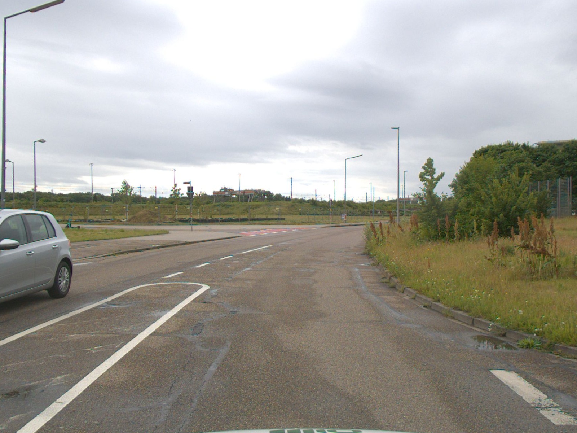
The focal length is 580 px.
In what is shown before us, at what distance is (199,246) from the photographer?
23958mm

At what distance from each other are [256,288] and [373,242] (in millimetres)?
13440

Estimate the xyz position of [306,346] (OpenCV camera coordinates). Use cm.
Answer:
(20, 138, 647)

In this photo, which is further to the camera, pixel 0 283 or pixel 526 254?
pixel 526 254

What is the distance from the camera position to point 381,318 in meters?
8.36

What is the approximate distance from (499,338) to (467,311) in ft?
2.31

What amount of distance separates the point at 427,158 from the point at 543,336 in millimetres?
39765

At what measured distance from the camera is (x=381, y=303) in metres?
9.74

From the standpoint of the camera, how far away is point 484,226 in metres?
24.3

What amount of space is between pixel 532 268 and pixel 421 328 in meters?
6.05

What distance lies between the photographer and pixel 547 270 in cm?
1217

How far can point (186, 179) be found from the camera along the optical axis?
4688 cm

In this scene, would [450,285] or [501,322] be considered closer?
[501,322]

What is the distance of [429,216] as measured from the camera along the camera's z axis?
2289 centimetres

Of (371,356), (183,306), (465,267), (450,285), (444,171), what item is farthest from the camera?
(444,171)

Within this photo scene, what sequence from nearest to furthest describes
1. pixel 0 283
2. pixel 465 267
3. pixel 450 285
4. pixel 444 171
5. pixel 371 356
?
pixel 371 356
pixel 0 283
pixel 450 285
pixel 465 267
pixel 444 171

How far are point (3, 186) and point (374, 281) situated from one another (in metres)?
15.4

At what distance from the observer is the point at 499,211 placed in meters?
23.5

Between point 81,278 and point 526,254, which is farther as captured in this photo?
point 526,254

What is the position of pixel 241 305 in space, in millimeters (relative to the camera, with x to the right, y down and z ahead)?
(-739, 1332, 9113)

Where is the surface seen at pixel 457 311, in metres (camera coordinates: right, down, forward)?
(2.59, 1.38, 8.92)

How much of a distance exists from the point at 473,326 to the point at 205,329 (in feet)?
11.9

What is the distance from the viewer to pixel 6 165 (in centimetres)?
2194
